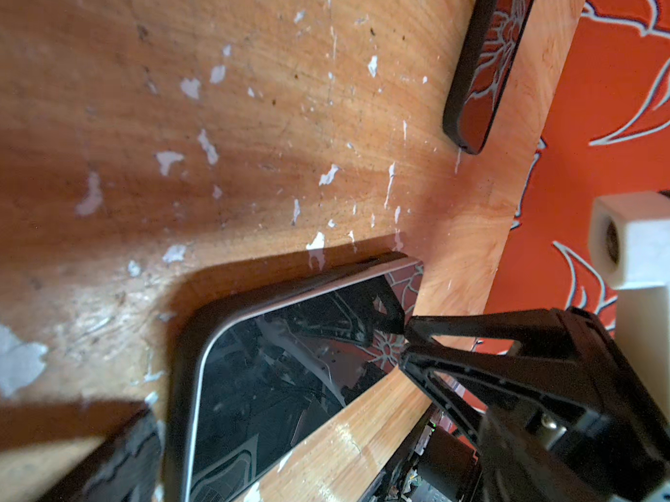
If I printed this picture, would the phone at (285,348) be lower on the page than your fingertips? No.
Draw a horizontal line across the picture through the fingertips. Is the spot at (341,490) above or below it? The spot at (341,490) appears below the fingertips in the picture.
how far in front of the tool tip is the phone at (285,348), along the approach It's 0.028 m.
